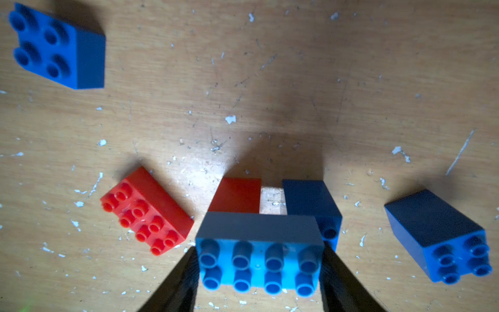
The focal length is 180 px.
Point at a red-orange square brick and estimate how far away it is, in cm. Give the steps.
Location: (148, 211)
Endpoints: (119, 183), (176, 244)
Apparent size = √((176 - 119)² + (244 - 183)²) = 83 px
Real size ≈ 6.0 cm
Depth = focal length × real size / apparent size = 180 × 6.0 / 83 = 13.0 cm
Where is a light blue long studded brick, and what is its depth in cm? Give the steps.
Location: (255, 250)
Endpoints: (197, 250), (321, 257)
Apparent size = √((321 - 197)² + (257 - 250)²) = 124 px
Real size ≈ 5.5 cm
Depth = focal length × real size / apparent size = 180 × 5.5 / 124 = 8.0 cm
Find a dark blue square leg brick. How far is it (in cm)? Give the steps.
Location: (61, 52)
Endpoints: (46, 77), (66, 23)
Apparent size = √((66 - 46)² + (77 - 23)²) = 58 px
Real size ≈ 3.0 cm
Depth = focal length × real size / apparent size = 180 × 3.0 / 58 = 9.3 cm
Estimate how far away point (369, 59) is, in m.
0.10
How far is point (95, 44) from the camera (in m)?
0.10
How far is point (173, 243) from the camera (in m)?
0.14
